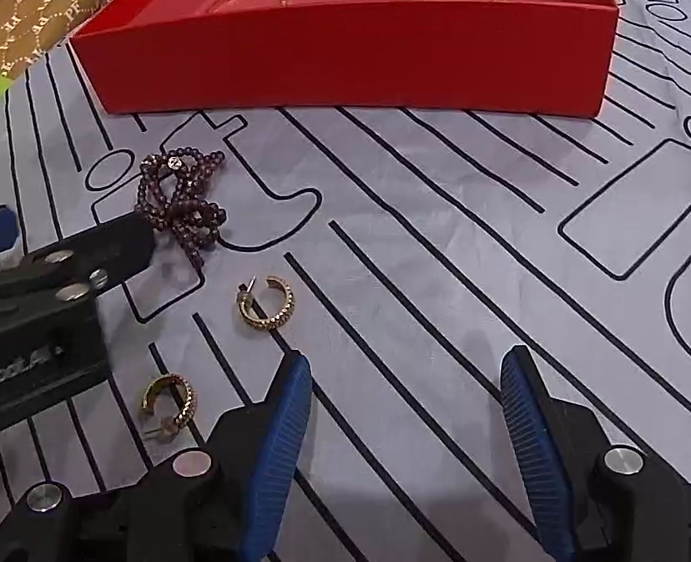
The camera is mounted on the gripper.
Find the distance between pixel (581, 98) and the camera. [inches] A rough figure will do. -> About 7 inches.
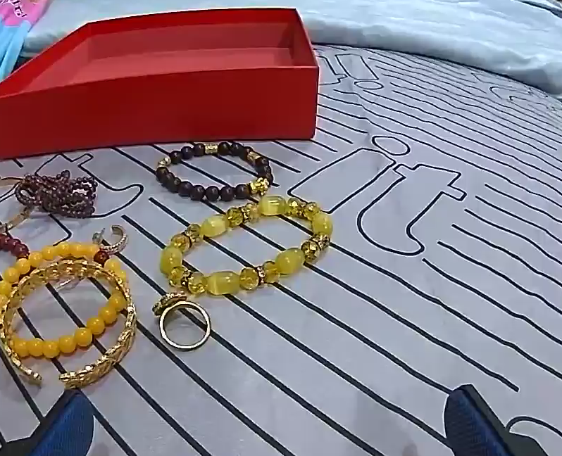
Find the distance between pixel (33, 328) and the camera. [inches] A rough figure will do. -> About 6 inches.
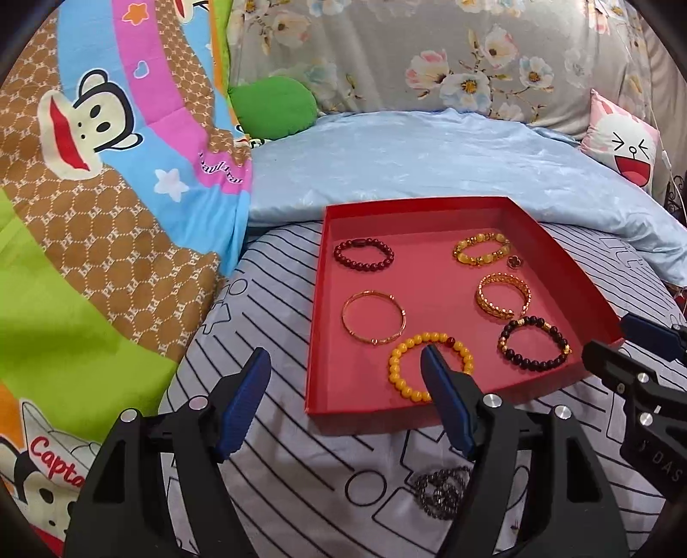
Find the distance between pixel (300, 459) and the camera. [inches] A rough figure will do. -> About 6 inches.
